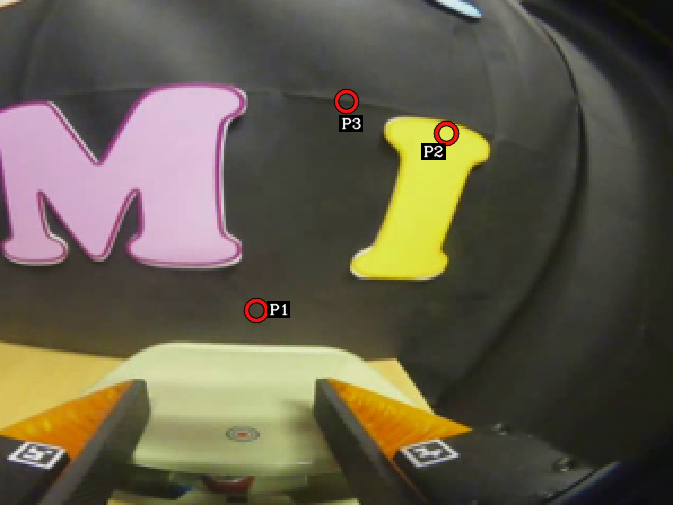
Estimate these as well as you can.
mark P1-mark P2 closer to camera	Mark P2.
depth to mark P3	38.5 cm.
